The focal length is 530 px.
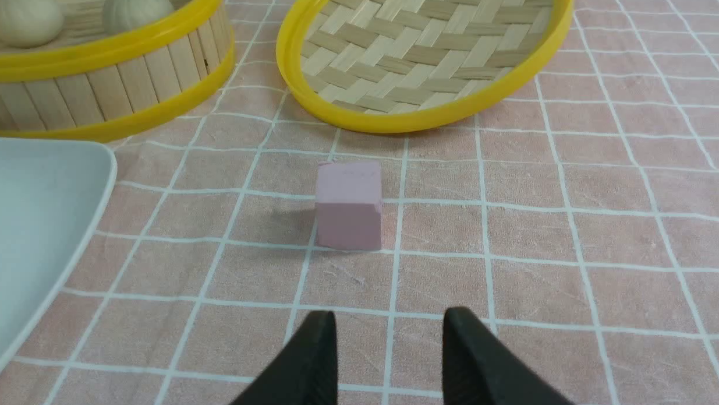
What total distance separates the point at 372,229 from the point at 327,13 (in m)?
0.26

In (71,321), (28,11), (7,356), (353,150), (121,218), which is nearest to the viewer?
(7,356)

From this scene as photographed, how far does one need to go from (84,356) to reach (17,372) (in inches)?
1.14

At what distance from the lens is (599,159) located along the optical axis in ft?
1.10

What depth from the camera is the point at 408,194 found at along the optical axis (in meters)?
0.32

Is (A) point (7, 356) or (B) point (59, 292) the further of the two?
(B) point (59, 292)

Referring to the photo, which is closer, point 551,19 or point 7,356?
point 7,356

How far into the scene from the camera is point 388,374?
0.23 metres

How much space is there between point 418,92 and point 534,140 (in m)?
0.09

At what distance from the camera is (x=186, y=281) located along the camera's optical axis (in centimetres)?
27.5

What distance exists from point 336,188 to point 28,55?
0.687 feet

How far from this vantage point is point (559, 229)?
29.2 centimetres

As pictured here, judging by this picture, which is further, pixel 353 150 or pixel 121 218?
pixel 353 150

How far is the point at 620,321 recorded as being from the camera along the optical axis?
0.25 metres

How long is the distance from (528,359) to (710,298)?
101mm

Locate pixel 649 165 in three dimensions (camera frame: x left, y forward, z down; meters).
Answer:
(-0.182, 0.331, -0.023)

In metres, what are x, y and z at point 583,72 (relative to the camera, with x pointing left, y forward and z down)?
(-0.176, 0.416, -0.102)

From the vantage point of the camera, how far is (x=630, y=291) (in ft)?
0.85

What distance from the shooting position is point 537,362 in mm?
233

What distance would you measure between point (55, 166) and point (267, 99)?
0.15 m

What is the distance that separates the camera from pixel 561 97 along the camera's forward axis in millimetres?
391

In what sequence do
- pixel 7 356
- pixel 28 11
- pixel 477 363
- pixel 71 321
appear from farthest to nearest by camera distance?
pixel 28 11
pixel 71 321
pixel 7 356
pixel 477 363

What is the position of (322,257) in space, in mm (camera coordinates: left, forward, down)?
(20, 283, 29)
